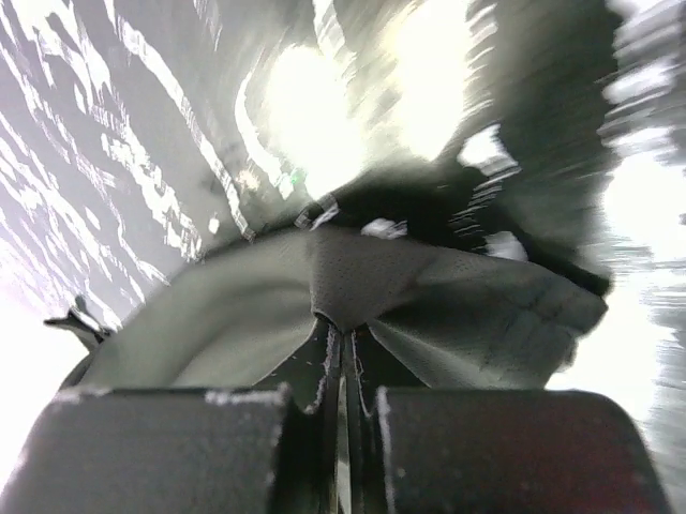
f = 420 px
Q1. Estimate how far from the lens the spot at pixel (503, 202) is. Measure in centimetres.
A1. 11.8 cm

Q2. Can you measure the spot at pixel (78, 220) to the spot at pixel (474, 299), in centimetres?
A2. 23.8 cm

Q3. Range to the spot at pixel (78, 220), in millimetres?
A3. 252 mm

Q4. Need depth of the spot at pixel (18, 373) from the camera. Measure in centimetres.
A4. 62.8 cm

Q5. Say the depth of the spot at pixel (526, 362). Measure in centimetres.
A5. 13.7 cm

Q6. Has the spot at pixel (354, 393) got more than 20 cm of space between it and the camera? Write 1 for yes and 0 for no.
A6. 0

